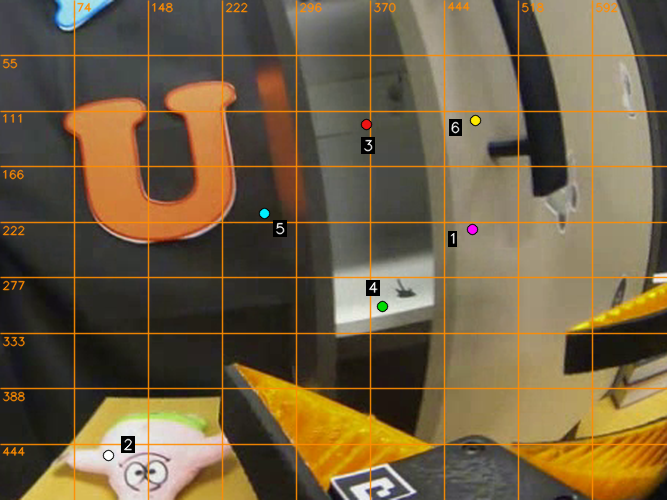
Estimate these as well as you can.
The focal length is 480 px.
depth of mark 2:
20.9 inches
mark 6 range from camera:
14.4 inches
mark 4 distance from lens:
16.6 inches
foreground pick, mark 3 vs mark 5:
mark 3
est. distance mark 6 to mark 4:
7.5 inches
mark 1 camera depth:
15.2 inches
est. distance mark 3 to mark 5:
10.4 inches
